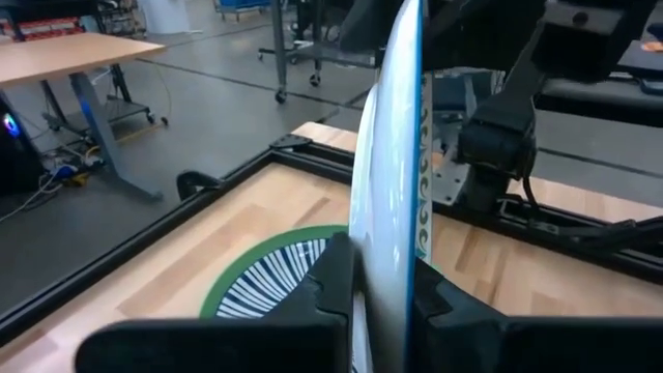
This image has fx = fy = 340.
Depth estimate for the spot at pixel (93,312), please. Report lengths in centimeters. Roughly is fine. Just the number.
36
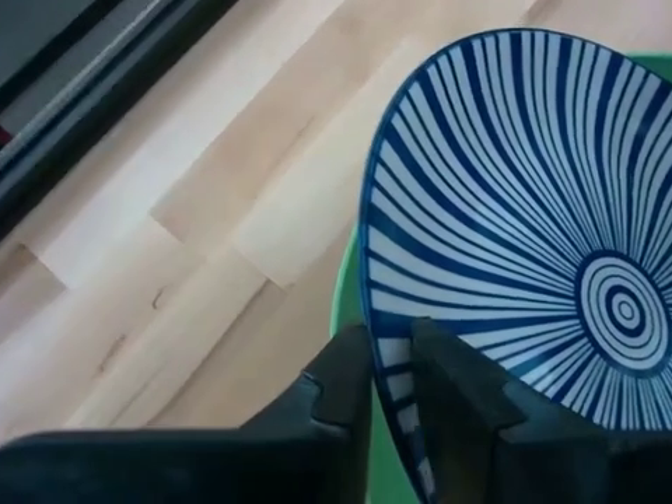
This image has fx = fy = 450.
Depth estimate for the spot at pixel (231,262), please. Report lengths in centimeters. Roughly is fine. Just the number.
21
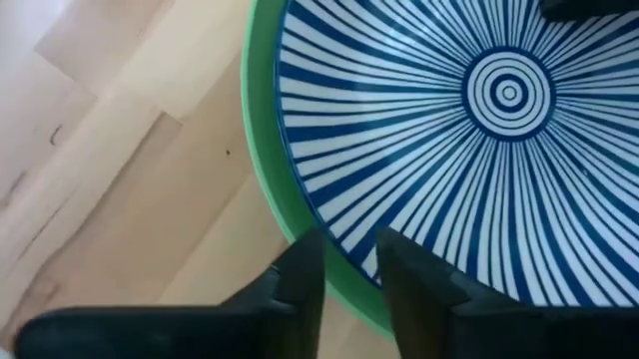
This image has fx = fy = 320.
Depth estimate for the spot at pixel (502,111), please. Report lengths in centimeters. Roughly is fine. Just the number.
15
